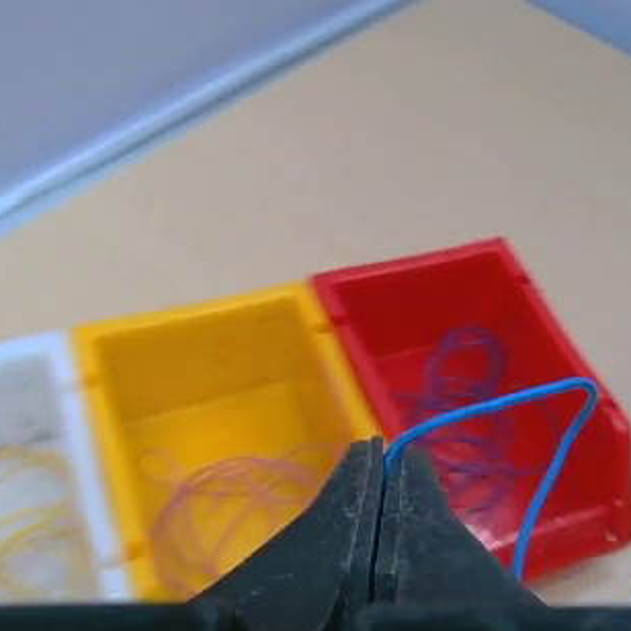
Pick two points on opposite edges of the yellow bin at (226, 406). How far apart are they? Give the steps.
Physical size ≈ 12.0 cm
Opposite edges: (104, 468), (368, 408)
Size in the image = √((368 - 104)² + (468 - 408)²) = 271 px
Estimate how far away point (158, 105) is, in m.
0.612
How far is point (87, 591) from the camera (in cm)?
38.1
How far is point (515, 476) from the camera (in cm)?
46.0
